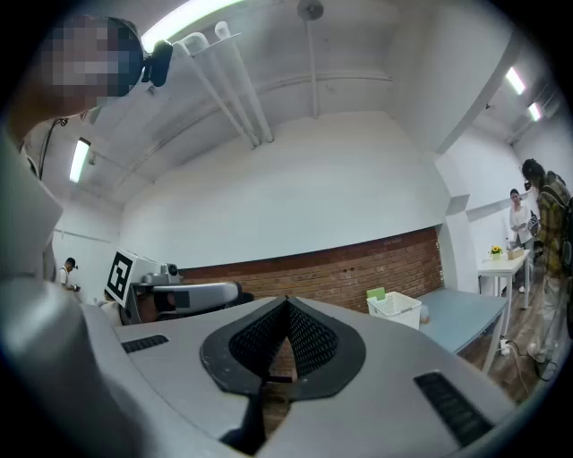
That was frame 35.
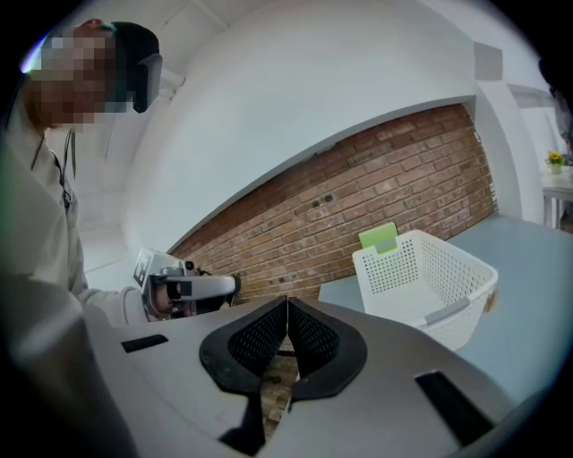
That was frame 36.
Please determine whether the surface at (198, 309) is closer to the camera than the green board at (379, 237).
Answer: yes
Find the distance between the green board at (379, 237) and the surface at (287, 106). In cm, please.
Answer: It comes to 70.7 cm.
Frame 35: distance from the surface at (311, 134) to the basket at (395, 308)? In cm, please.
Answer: roughly 190.6 cm
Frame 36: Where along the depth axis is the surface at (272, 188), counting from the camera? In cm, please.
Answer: About 75.1 cm from the camera.
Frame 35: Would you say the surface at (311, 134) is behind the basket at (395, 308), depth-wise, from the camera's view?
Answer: yes
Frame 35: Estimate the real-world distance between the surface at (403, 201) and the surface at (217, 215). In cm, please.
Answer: Best guess: 188.6 cm.
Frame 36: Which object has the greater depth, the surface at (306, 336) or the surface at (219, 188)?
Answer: The surface at (219, 188), it's more distant.
